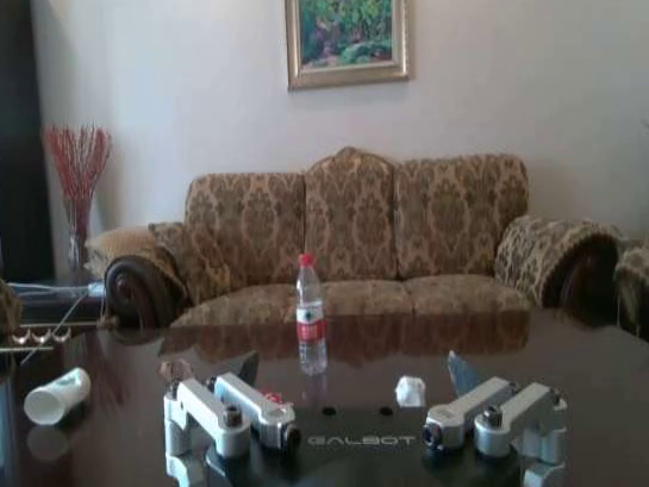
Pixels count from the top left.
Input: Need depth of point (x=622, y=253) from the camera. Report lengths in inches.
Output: I'd estimate 61 inches.
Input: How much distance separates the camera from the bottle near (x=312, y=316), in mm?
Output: Somewhere near 896 millimetres.
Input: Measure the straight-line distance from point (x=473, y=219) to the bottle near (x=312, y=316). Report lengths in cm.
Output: Estimated: 156 centimetres.
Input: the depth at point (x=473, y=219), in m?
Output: Depth: 2.17 metres.
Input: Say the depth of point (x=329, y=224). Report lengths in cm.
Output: The depth is 229 centimetres.
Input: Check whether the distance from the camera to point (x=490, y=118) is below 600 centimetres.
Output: yes
